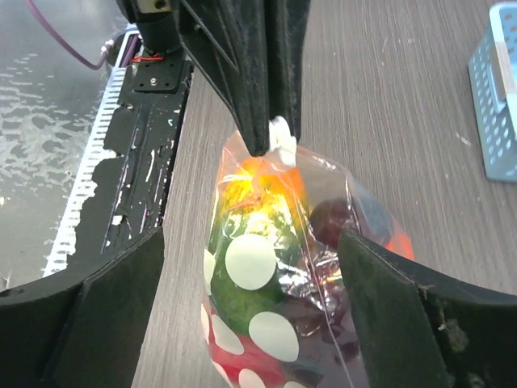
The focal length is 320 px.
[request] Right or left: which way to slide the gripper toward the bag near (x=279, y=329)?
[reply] right
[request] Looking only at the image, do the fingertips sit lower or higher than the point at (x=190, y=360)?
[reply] higher
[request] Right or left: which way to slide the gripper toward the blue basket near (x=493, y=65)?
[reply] right
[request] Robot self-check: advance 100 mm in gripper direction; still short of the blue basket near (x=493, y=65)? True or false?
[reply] true
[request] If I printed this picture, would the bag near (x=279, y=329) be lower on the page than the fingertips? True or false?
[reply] true
